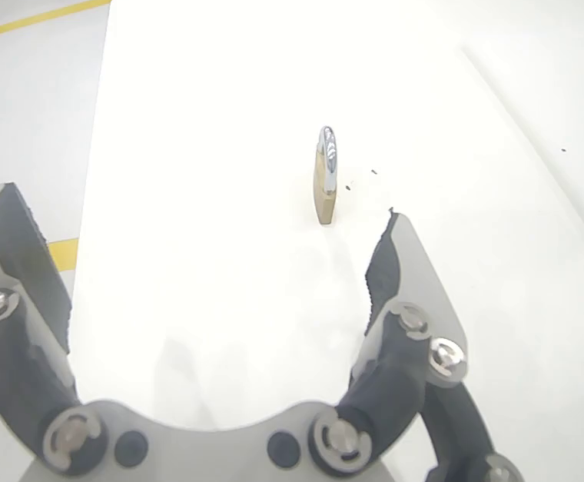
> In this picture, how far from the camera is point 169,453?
It's 2.4 inches away.
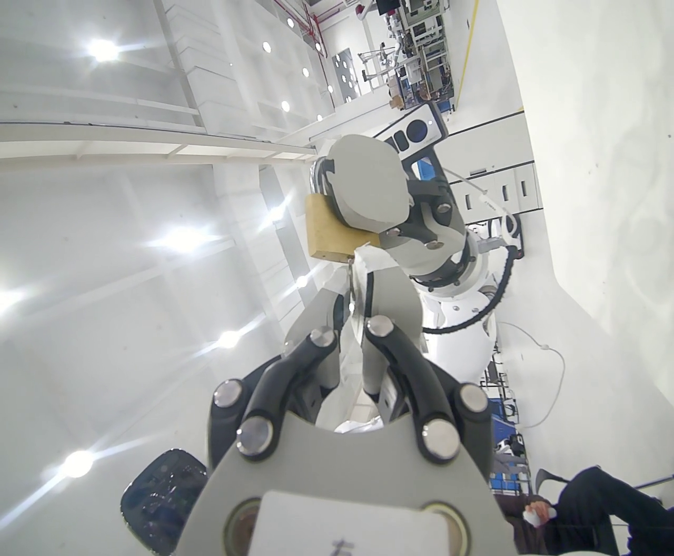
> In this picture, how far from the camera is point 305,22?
It's 236.6 inches away.
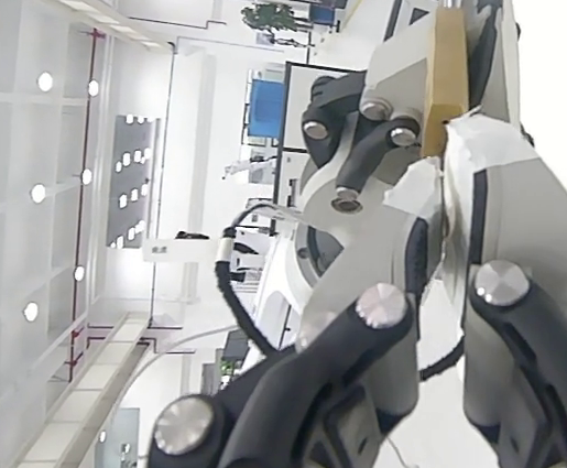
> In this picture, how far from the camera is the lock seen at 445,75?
It's 5.0 inches away.
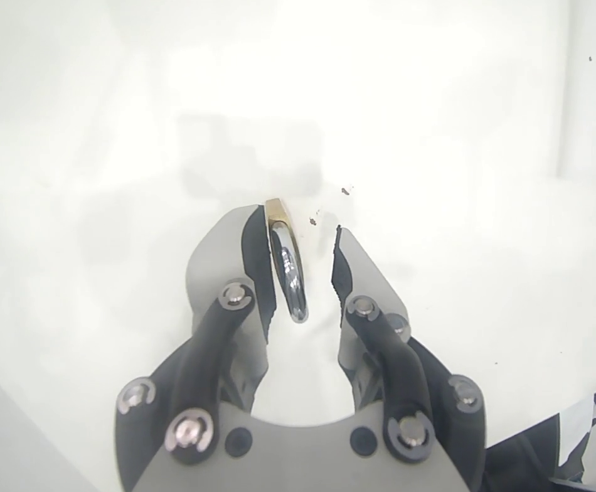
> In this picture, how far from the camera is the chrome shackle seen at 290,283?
It's 4.2 inches away.
